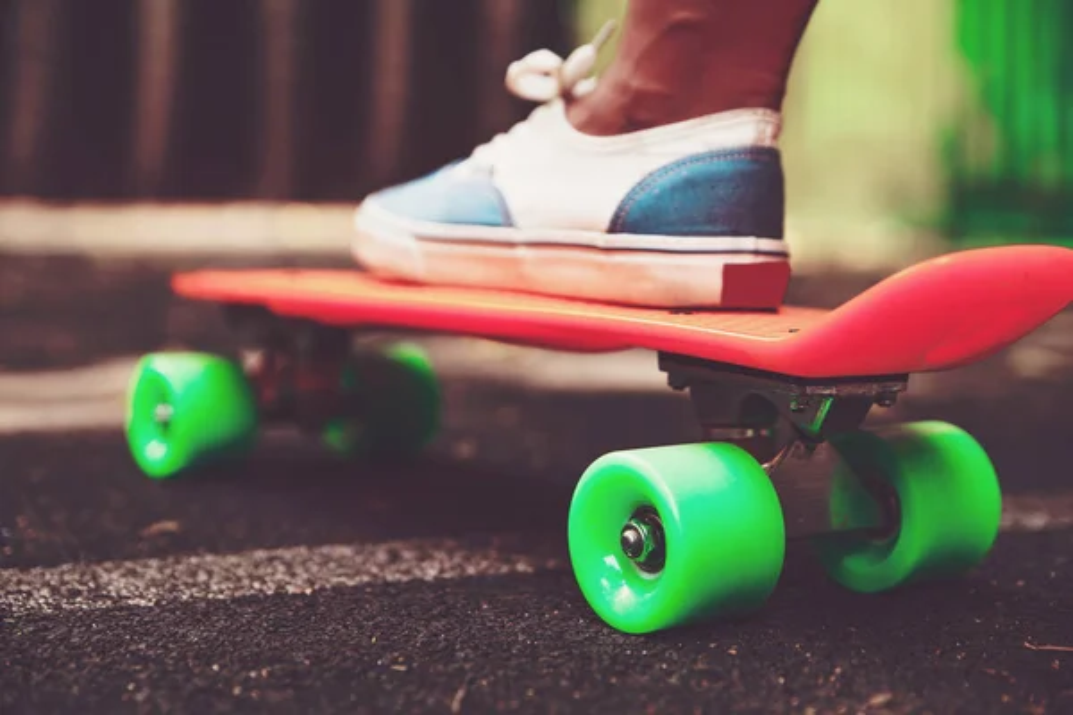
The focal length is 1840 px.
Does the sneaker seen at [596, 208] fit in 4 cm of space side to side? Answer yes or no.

No

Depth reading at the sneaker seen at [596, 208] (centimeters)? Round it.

It's roughly 77 cm from the lens.

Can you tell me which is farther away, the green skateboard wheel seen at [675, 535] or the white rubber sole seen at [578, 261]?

Looks like the white rubber sole.

